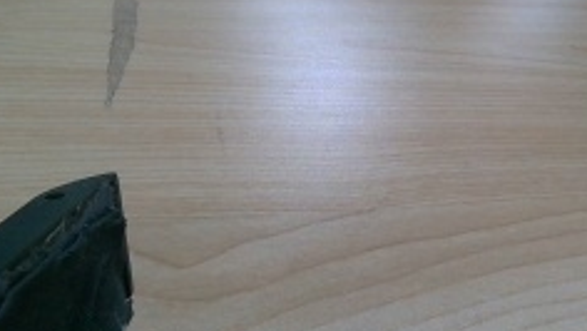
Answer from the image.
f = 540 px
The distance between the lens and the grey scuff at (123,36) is 21.6 cm.
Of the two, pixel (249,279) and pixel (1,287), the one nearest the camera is pixel (1,287).
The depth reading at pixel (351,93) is 20.6 cm.
